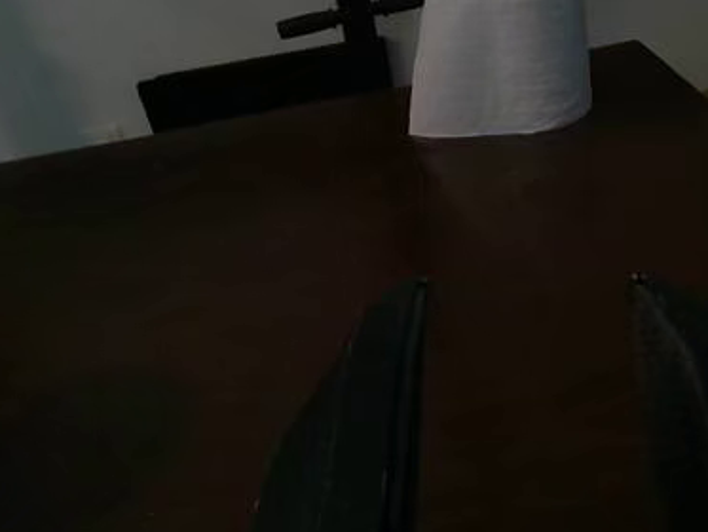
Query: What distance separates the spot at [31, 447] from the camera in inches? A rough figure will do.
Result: 13 in
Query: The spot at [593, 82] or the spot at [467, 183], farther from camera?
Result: The spot at [593, 82]
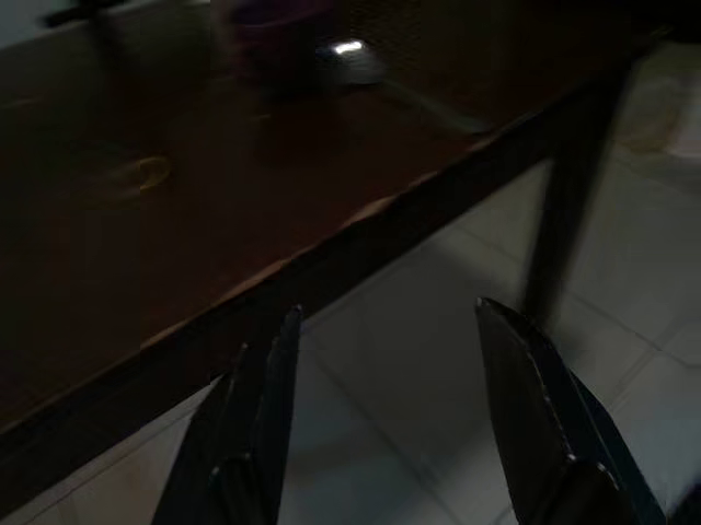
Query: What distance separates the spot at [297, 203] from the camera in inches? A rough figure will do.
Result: 10 in
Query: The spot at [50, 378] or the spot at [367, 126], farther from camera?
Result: The spot at [367, 126]
